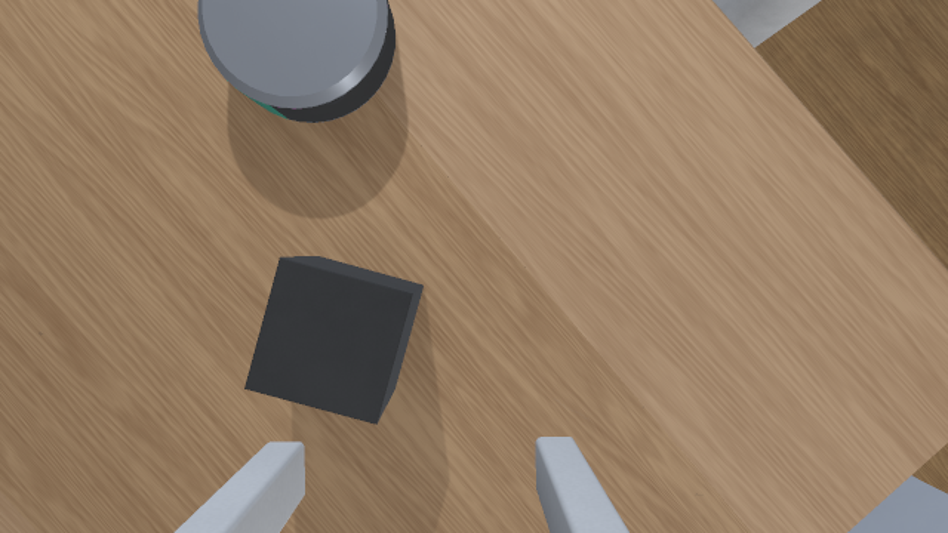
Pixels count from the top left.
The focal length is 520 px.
Is the can at <301, 52> within a radius of 40 centimetres around the gripper fingertips?
Yes
How far must the jaws travel forward to reach the level of the block at <334, 336>?
Roughly 9.7 centimetres
Must the jaws be moved left so they line up with the block at <334, 336>?
Yes
Would the gripper have to move left or right to meet the surface at <360, 357>?
Left
Is 37 centimetres more than the distance from the fingertips to the surface at <443, 292>?
Yes
Please say distance from gripper finger tip until the surface at <431, 518>.
Roughly 17.9 centimetres
Suppose you drive the end effector forward by 7.2 centimetres. Would you still come up short of the surface at <360, 357>?
Yes
